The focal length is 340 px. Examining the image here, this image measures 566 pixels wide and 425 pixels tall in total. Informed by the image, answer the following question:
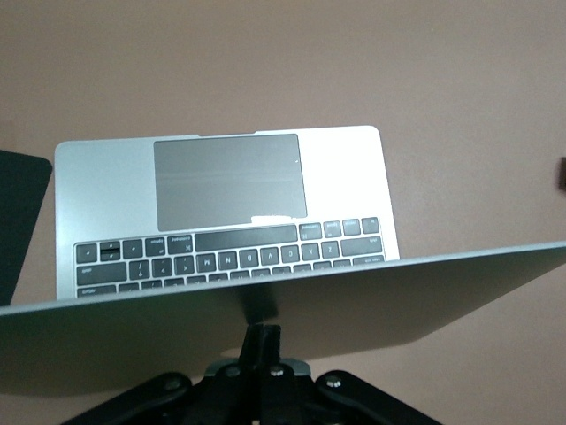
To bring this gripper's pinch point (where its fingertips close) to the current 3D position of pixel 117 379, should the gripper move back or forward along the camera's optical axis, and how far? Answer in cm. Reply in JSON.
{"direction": "forward", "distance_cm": 7.7}

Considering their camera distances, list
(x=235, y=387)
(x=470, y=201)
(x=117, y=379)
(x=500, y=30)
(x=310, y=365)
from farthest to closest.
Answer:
(x=500, y=30) > (x=470, y=201) > (x=310, y=365) > (x=117, y=379) > (x=235, y=387)

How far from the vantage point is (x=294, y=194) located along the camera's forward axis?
1.062 ft

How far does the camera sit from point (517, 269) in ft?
0.52

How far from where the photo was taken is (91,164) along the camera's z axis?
0.992 ft

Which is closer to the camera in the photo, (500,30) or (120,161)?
(120,161)

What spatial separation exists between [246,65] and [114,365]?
28.8 cm

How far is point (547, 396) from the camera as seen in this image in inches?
12.90

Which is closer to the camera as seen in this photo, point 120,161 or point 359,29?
point 120,161

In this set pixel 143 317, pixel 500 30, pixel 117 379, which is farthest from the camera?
pixel 500 30

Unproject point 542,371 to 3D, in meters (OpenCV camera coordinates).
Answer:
(0.250, 0.151, 0.331)

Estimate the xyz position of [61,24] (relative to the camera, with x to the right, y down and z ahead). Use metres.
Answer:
(-0.217, -0.186, 0.329)

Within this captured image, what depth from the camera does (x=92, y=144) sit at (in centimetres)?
30.6

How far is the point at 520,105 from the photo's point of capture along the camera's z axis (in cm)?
38.3

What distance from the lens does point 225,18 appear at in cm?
35.4

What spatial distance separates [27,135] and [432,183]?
0.39 meters

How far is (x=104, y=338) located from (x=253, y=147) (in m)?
0.22

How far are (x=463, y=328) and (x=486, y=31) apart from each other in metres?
0.34

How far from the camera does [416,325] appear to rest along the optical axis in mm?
243

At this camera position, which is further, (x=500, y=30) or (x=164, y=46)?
(x=500, y=30)

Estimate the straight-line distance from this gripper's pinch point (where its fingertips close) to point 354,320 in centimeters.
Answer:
6.0

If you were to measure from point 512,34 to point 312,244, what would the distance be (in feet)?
1.15

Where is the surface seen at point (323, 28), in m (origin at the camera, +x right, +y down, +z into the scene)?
(0.040, -0.202, 0.367)

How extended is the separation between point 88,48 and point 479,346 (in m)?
0.47

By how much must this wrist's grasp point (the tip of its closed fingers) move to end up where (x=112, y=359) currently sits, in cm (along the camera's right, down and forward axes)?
(-8.6, 1.8, 2.6)

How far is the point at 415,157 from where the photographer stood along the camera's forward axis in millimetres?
354

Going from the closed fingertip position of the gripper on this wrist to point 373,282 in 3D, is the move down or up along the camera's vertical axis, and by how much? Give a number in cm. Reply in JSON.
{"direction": "up", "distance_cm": 3.5}
